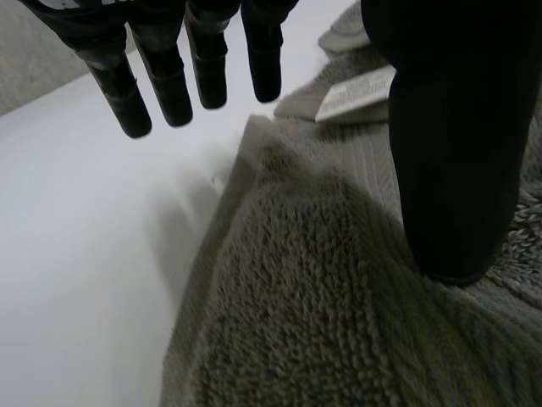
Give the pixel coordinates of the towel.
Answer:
[322,297]

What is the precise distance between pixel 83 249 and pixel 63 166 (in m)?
0.148

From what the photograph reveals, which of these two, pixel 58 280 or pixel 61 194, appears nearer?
pixel 58 280

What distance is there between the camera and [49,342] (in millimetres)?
265

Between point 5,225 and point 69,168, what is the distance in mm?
92

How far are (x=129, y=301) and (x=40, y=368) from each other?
7.7cm

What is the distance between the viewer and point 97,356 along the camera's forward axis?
0.253 meters

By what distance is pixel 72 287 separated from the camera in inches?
11.62

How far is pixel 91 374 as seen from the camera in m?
0.246

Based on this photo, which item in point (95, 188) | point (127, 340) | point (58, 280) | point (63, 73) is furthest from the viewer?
point (63, 73)

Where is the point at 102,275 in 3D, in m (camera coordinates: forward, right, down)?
(0.298, -0.152, 0.063)

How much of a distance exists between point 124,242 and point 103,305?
0.062 metres

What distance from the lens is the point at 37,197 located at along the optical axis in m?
0.380

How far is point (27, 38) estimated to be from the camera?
523mm

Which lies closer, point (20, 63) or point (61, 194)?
point (61, 194)

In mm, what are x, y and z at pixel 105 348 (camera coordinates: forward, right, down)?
(256, -129, 110)

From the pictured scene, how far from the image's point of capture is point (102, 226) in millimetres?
336

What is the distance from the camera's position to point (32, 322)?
27.8 cm
